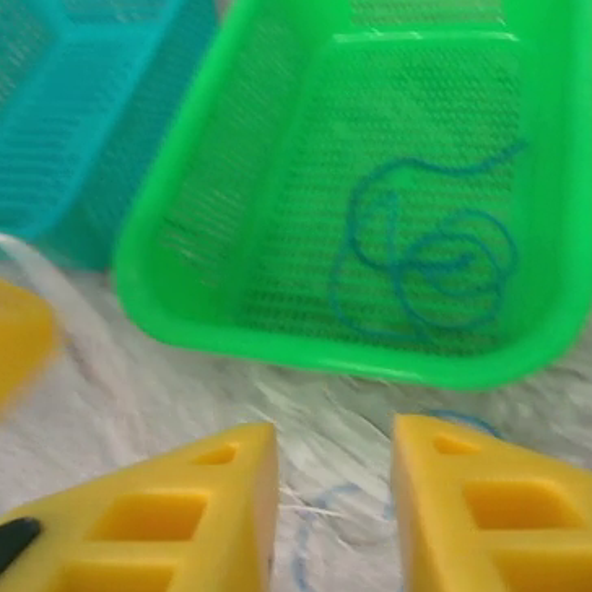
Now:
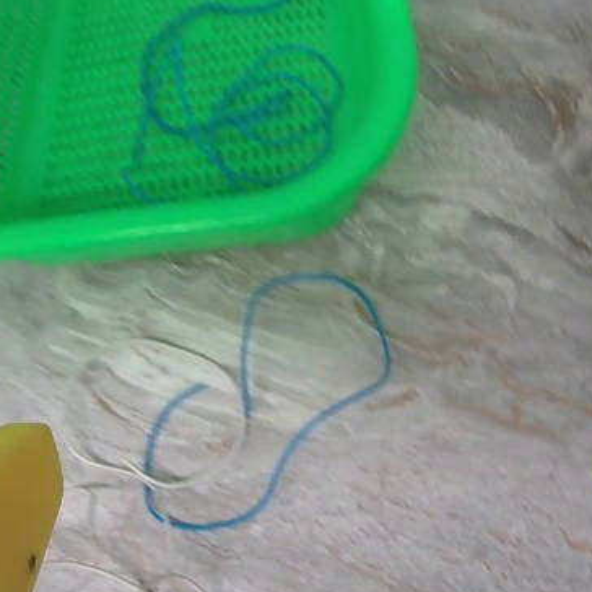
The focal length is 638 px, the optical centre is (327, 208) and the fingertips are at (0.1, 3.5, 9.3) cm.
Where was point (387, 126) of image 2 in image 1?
[567, 332]
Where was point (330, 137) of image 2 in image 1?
[500, 300]
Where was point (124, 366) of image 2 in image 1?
[294, 451]
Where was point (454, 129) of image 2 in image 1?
out of view
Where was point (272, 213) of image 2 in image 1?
[457, 380]
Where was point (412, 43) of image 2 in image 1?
out of view
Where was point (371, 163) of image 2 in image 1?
[546, 357]
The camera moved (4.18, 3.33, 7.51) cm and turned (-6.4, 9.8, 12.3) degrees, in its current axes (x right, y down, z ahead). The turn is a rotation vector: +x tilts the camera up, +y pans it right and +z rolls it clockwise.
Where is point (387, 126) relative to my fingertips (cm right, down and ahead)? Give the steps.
Same point in image 1: (567, 332)
Lens distortion: small
Without the rotation = (567, 332) rotated by (6.4, -9.8, -12.3) degrees = (460, 216)
Parallax in y = 216 - 126 = 90 px
Pixels from centre = 216 - 208 = 8 px
Depth = (focal length * move down - pixels from centre * move ahead) / parallax = (638 * 3.33 - 8 * 7.51) / 90 = (2124.54 - 60.08) / 90 = 2064.46 / 90 = 22.9 cm
Right of the camera = (x - centre x) * depth / focal length = (387 - 327) * 22.9 / 638 = 2.2 cm
Down from the camera = (y - centre y) * depth / focal length = (126 - 208) * 22.9 / 638 = -2.9 cm
Offset = (right, down, depth) - fingertips = (2.2, -2.9, 22.9) - (0.1, 3.5, 9.3) = (2.1, -6.4, 13.6) cm
Between the fingers? no
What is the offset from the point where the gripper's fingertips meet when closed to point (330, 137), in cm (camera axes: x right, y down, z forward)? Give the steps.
Same point in image 1: (500, 300)
Lens distortion: small
Without the rotation = (500, 300) rotated by (6.4, -9.8, -12.3) degrees = (394, 201)
Parallax in x = 394 - 330 = 64 px
Pixels from centre = 394 - 327 = 67 px
Depth = (focal length * move right - pixels from centre * move ahead) / parallax = (638 * 4.18 - 67 * 7.51) / 64 = (2666.84 - 503.17) / 64 = 2163.67 / 64 = 33.8 cm
Right of the camera = (x - centre x) * depth / focal length = (330 - 327) * 33.8 / 638 = 0.2 cm
Down from the camera = (y - centre y) * depth / focal length = (137 - 208) * 33.8 / 638 = -3.8 cm
Offset = (right, down, depth) - fingertips = (0.2, -3.8, 33.8) - (0.1, 3.5, 9.3) = (0.1, -7.3, 24.5) cm
Between the fingers? no
